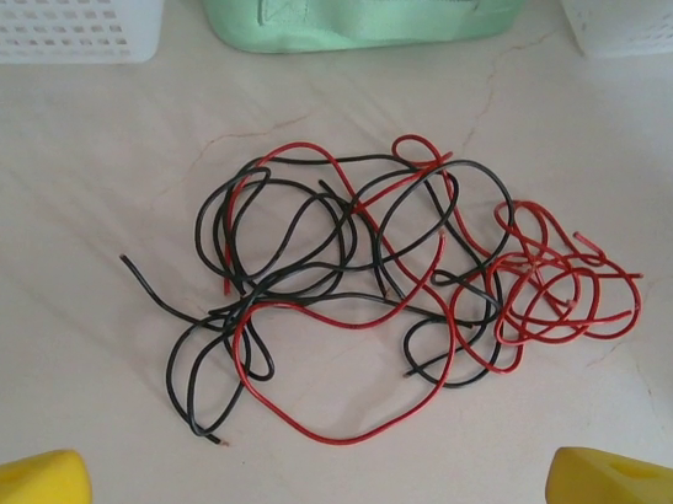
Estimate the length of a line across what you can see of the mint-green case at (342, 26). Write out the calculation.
True span: about 22.8 cm
Opposite edges: (212, 26), (508, 26)
Span in the image = 508 - 212 = 296 px
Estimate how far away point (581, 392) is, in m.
0.31
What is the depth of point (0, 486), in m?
0.08
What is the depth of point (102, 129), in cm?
31.9
